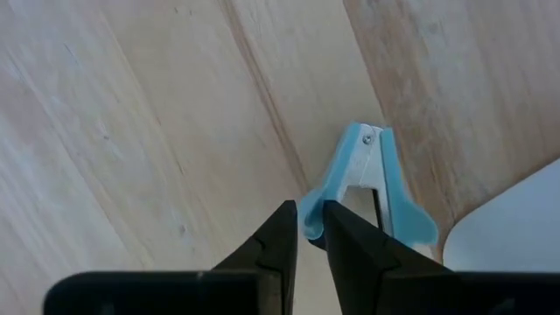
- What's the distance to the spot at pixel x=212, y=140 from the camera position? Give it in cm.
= 12.3
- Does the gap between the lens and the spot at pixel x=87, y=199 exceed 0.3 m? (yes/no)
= no
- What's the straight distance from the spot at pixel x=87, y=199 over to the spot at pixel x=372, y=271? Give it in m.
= 0.130
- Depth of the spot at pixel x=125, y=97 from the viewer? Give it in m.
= 0.120
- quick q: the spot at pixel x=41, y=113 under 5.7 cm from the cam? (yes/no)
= no
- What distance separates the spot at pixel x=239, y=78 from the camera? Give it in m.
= 0.118
